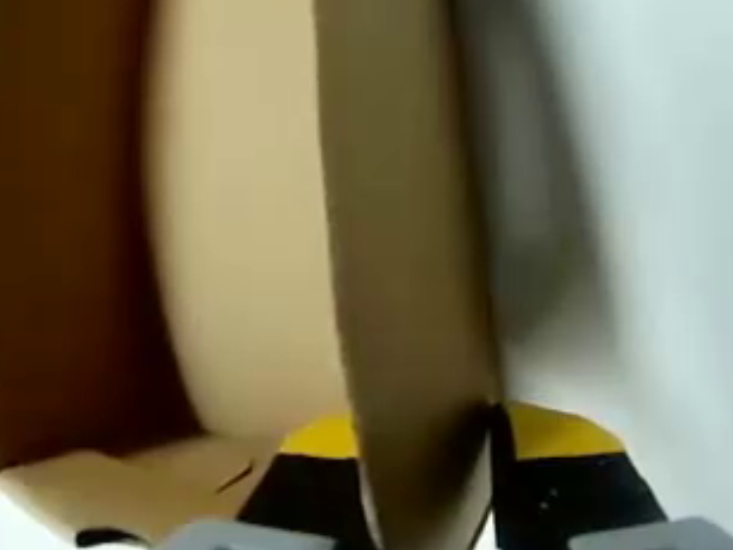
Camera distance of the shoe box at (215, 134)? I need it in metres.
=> 0.180 meters
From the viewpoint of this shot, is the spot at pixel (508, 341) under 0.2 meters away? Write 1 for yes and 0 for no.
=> 1
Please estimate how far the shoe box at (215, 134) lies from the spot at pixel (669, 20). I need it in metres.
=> 0.161 meters
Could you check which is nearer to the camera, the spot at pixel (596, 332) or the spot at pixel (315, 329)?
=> the spot at pixel (596, 332)
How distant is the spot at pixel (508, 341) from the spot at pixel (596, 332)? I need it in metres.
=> 0.025 meters
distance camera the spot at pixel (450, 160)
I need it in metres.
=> 0.115 meters
